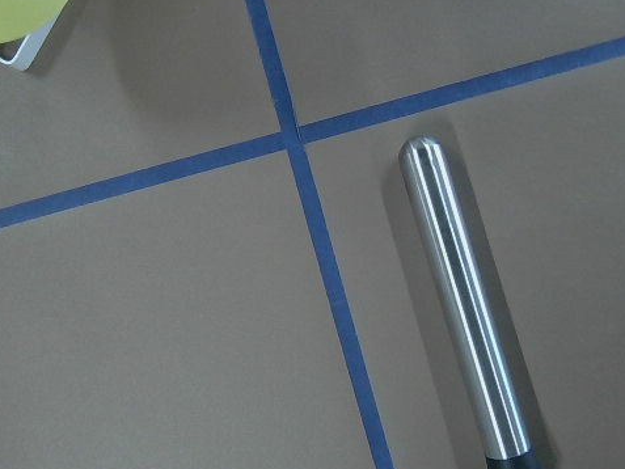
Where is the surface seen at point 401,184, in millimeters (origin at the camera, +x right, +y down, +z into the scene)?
(49, -27, 331)

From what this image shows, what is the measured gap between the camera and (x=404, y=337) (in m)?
0.33

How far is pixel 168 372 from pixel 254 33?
19.0cm

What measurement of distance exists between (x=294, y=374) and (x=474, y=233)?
0.13 m

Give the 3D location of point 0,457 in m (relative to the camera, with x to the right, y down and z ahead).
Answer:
(-0.173, 0.125, 0.344)

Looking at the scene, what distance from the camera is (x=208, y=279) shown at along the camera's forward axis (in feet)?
1.10

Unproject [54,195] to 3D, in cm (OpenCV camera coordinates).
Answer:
(-13.9, -2.1, 34.0)

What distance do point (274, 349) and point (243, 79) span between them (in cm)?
14.7

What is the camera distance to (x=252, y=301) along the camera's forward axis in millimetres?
336

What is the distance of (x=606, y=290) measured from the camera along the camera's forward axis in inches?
12.84

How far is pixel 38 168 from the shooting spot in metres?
0.34

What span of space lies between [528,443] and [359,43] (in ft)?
0.76

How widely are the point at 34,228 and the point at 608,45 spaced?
32.6cm

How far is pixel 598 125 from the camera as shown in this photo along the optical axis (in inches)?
12.79

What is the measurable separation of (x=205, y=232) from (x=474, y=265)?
14.6 cm

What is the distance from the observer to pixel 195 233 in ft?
1.10

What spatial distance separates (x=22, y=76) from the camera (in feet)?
1.11

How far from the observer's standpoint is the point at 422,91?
0.33 m
